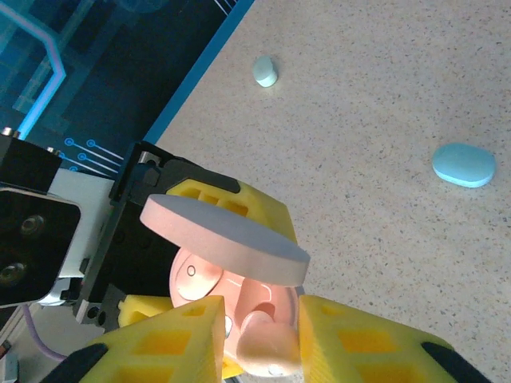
Q: Which one is closer to the lens, the blue case or the loose blue earbud, in this image?
Options: the blue case | the loose blue earbud
A: the blue case
Q: the loose blue earbud, width
Options: 7.1 cm | 11.5 cm | 4.4 cm
A: 4.4 cm
